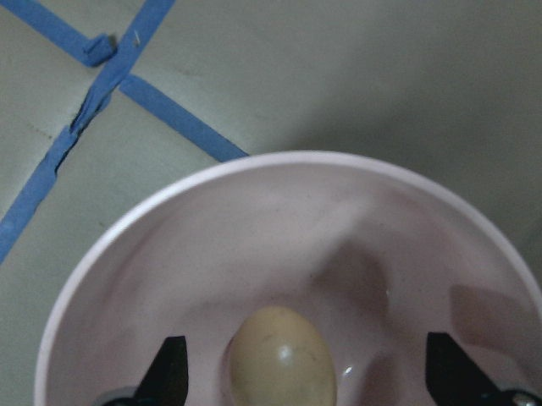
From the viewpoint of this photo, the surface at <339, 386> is 17.8cm away.
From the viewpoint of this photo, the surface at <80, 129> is 16.6cm away.
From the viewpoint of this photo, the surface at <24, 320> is 17.8cm away.
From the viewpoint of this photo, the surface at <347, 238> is 16.5cm away.
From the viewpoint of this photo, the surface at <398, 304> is 16.7cm away.
